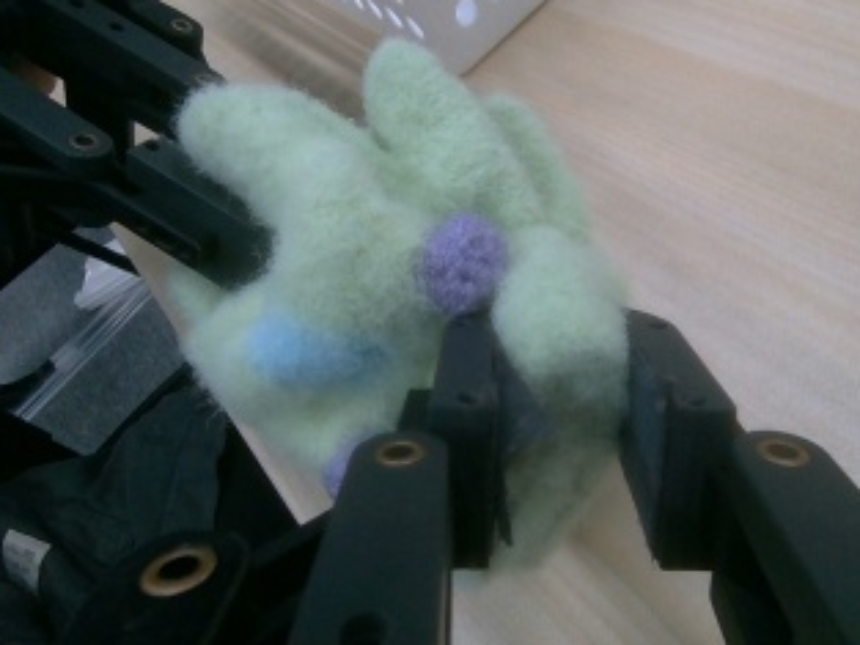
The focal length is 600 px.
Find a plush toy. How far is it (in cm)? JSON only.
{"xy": [421, 207], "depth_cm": 9.2}
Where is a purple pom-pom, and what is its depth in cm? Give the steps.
Location: (465, 251)
Opposite edges: (432, 232), (494, 294)
Size in pixels = sqrt((494 - 432)^2 + (294 - 232)^2) = 88 px
Actual size ≈ 1.3 cm
Distance from the camera = focal length * actual size / size in pixels = 600 * 1.3 / 88 = 8.9 cm
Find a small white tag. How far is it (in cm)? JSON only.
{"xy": [26, 550], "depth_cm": 28.8}
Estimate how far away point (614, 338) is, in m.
0.085
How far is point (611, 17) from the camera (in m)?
0.218
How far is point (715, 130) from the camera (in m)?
0.178
